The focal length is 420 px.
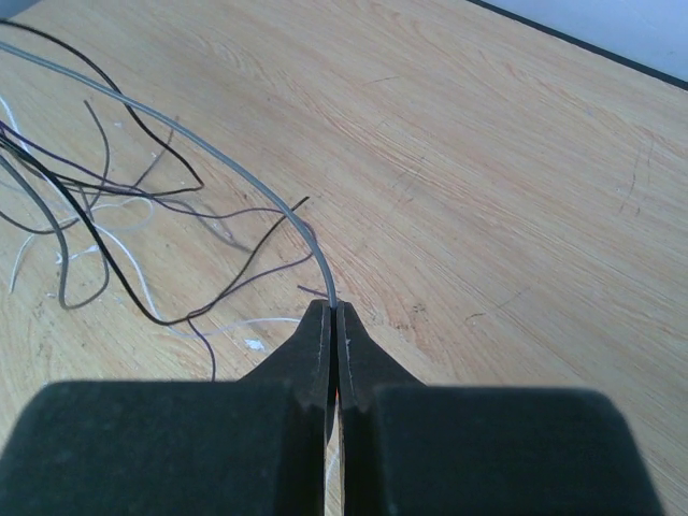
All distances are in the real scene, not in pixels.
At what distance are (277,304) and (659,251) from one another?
0.31 m

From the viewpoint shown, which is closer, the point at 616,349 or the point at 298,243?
the point at 616,349

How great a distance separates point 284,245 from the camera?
366mm

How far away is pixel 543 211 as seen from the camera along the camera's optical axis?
1.185ft

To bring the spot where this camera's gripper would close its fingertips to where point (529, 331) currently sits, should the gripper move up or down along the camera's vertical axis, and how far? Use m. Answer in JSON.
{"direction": "down", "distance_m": 0.035}

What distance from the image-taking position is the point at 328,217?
0.38 meters

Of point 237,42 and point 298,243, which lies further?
point 237,42

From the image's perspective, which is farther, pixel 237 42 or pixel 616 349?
pixel 237 42

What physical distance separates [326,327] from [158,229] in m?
0.32

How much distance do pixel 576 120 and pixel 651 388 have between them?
0.25 m

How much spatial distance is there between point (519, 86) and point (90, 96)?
1.541ft

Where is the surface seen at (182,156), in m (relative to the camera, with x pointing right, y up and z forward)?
(-0.165, 0.104, 0.422)

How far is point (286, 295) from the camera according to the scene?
345 millimetres

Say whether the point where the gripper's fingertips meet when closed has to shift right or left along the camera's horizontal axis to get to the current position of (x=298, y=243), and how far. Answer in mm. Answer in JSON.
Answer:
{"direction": "left", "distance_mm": 36}

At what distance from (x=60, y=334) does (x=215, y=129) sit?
0.781ft

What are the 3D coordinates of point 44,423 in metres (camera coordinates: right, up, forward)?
(-0.023, -0.012, 0.032)

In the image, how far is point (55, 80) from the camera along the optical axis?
49.2 centimetres

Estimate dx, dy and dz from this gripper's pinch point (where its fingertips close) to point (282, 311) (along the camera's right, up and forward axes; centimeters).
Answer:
(-4.6, -2.3, 19.0)

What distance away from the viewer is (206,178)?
1.333 feet

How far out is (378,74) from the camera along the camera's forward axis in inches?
17.78

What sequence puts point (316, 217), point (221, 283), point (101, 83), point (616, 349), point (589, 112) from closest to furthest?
point (616, 349)
point (221, 283)
point (316, 217)
point (589, 112)
point (101, 83)

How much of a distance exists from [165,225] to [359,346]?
1.102 feet

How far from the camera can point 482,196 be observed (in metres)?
0.37

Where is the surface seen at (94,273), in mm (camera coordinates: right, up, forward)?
(-222, -12, 368)

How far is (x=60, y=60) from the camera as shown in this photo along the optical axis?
0.51 meters

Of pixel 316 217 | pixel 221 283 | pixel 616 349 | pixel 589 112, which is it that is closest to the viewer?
pixel 616 349

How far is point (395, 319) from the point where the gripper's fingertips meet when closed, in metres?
0.19
